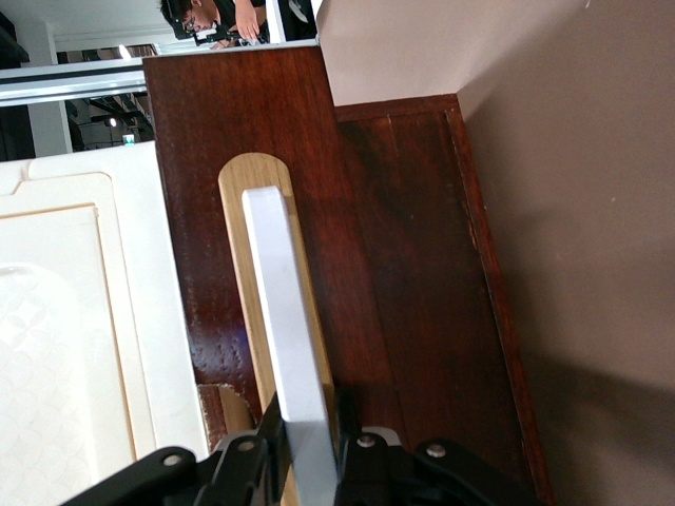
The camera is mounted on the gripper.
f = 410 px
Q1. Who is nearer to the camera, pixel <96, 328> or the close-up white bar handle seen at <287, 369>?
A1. the close-up white bar handle seen at <287, 369>

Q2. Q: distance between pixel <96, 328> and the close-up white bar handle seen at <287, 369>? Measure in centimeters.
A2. Approximately 17.1 cm.

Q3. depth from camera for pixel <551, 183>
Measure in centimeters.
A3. I'd say 20.9 cm.

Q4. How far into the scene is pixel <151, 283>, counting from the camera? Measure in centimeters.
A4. I'd say 24.9 cm.

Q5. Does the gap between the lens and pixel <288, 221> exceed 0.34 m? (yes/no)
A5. No.

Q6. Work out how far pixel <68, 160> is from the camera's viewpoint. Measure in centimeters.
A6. Estimated at 25.3 cm.

